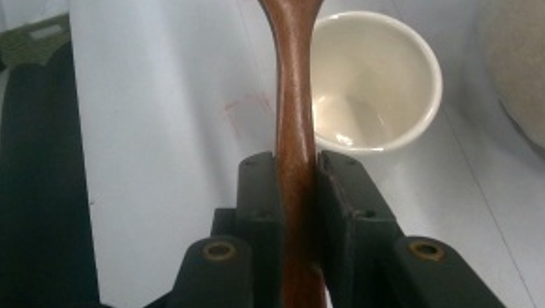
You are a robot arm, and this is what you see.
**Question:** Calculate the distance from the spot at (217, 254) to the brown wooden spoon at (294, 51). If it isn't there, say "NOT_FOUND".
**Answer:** Looks like 57 mm.

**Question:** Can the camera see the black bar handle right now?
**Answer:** no

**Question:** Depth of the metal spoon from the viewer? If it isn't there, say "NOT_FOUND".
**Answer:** NOT_FOUND

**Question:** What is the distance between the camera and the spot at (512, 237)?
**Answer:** About 201 mm.

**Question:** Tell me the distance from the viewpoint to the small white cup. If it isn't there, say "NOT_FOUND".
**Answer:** Somewhere near 202 mm.

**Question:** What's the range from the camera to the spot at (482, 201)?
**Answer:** Depth: 208 mm.

